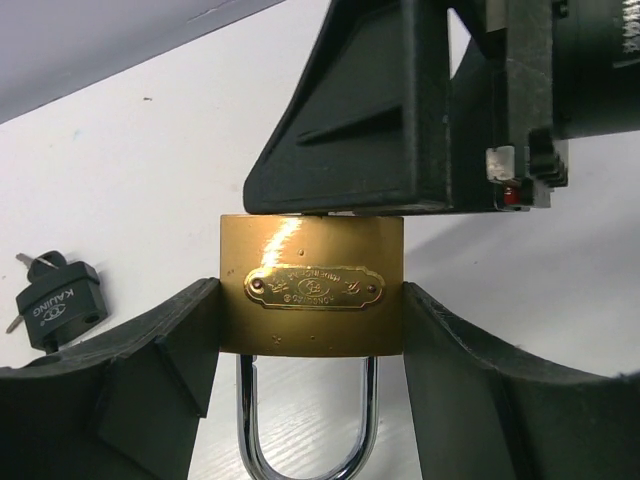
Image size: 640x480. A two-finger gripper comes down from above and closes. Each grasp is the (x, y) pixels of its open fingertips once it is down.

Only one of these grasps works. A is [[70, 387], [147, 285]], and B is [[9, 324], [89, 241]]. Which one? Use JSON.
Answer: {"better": "B", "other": "misses"}

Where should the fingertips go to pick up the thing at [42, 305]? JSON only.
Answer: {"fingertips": [[23, 333], [117, 282]]}

